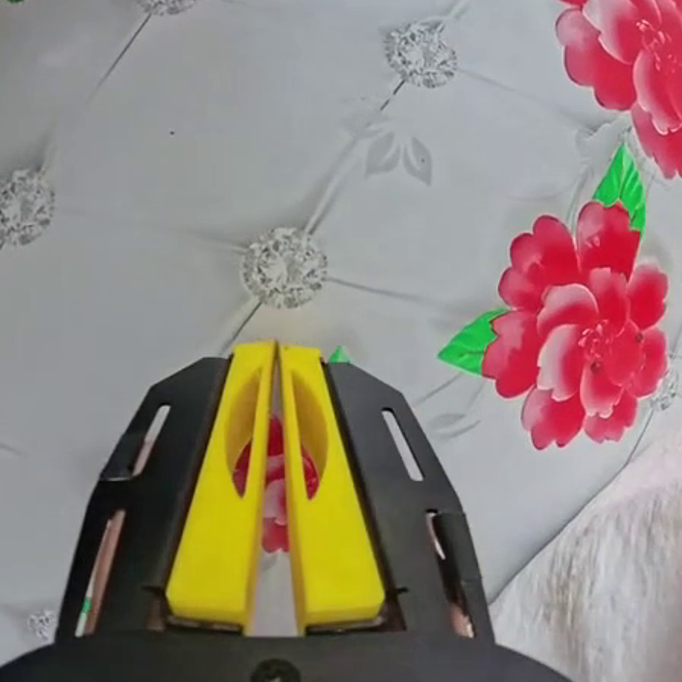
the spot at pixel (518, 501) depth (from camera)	10.0 in.
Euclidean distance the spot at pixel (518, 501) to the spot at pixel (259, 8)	12.8 in.
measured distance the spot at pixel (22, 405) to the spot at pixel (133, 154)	5.9 in.
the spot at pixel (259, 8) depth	7.2 in.
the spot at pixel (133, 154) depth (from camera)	7.3 in.
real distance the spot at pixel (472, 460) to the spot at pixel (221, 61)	10.2 in.
